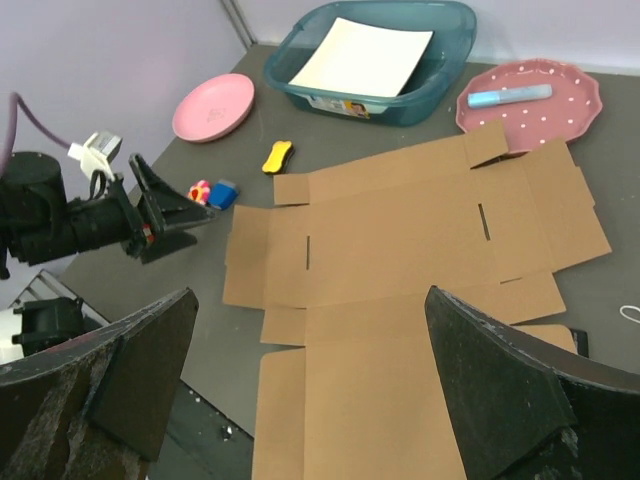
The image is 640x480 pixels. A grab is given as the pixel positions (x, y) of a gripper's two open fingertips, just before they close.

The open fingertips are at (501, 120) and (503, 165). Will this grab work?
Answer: Yes

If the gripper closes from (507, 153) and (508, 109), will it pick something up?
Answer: No

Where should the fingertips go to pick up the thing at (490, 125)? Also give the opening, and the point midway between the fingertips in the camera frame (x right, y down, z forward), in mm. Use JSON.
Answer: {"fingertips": [[486, 155], [513, 150]], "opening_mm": 37, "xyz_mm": [259, -130, 560]}

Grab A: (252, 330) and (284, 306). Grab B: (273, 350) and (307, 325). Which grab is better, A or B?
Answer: A

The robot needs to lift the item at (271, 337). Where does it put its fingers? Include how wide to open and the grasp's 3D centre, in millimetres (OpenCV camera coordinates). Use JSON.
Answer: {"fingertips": [[254, 329], [285, 314]], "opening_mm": 50, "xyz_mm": [-72, 112, 559]}

